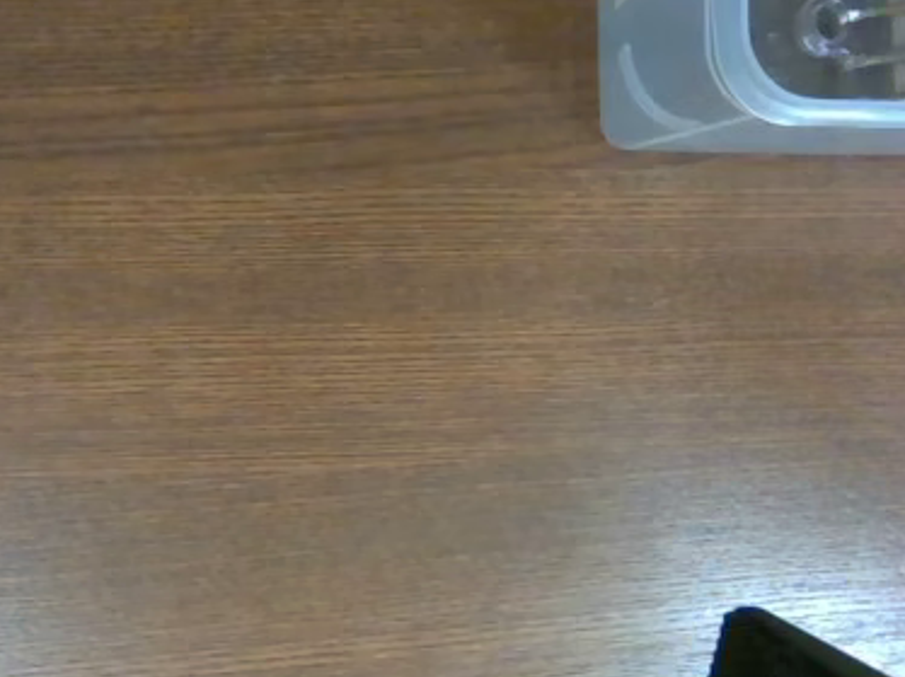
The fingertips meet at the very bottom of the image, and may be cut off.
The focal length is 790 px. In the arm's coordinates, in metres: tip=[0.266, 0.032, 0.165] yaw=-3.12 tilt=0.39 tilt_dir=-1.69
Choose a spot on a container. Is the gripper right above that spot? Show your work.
Container: at (797, 47)
Spot straight below the gripper: (312, 437)
Offset right in the image ≈ 0.166 m
Offset up in the image ≈ 0.137 m
Image right, in the arm's axes = (cos(yaw), sin(yaw)) = (cos(-3.12), sin(-3.12)) = (-1.000, -0.022)
Image up, in the arm's axes = (-sin(yaw), cos(yaw)) = (0.022, -1.000)
Move = offset right * image right + offset up * image up = 0.166 * (-1.000, -0.022) + 0.137 * (0.022, -1.000) = (-0.163, -0.141) m
Goal = tip + move = (0.266, 0.032) + (-0.163, -0.141) = (0.103, -0.109) m
Length of the move = sqrt((-0.163)^2 + (-0.141)^2) = 0.216 m
Lined up (within 0.02 m)? 0.216 >= 0.02, so no
